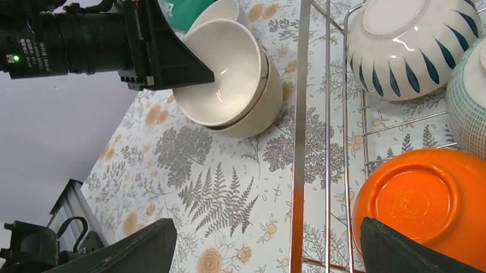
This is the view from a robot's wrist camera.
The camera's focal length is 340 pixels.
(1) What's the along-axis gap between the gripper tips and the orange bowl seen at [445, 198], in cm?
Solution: Roughly 3.7 cm
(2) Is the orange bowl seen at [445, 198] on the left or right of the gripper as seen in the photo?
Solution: Right
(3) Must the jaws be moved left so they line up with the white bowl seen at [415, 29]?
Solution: No
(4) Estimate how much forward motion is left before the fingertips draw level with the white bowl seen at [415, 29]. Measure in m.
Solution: Roughly 0.172 m
